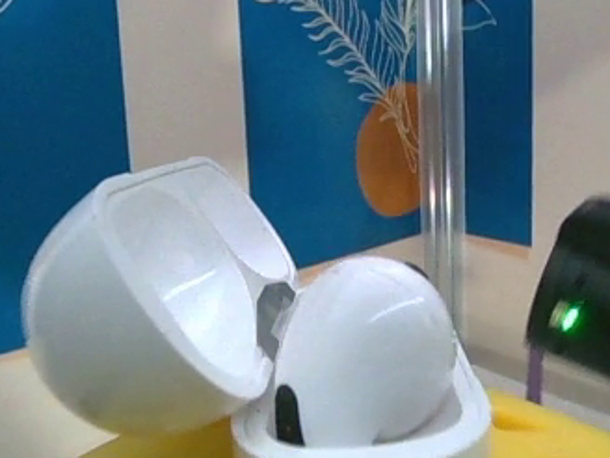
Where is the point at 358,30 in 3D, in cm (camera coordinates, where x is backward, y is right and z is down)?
(-80.7, 6.0, -22.4)

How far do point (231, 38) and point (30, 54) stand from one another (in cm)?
19.3

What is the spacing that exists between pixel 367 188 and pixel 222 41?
256 millimetres

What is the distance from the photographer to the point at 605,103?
73.0 centimetres

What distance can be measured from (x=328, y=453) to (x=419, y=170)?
86.7 cm

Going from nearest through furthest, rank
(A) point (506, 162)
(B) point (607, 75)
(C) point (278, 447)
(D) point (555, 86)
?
(C) point (278, 447) < (B) point (607, 75) < (D) point (555, 86) < (A) point (506, 162)

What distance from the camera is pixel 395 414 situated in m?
0.066

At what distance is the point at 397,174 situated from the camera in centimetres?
88.5

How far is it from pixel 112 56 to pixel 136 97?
42 mm

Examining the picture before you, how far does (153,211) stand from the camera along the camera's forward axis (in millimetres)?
71

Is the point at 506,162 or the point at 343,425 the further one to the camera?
the point at 506,162

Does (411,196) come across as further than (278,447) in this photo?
Yes

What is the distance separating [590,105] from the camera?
74.4cm

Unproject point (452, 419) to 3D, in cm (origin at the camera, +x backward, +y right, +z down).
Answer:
(-6.4, 1.3, 1.6)

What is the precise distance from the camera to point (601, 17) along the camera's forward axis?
2.342 ft

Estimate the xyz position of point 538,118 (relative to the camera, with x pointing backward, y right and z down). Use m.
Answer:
(-0.799, 0.263, -0.124)

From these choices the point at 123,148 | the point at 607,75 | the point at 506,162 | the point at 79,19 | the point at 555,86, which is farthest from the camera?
the point at 506,162

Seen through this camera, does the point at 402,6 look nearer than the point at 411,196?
Yes

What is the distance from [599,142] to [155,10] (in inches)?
18.38

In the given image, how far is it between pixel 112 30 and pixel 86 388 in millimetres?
619

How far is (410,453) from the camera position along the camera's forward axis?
0.057 m

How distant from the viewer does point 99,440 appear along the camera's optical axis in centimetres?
69.8

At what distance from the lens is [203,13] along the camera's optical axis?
685 mm
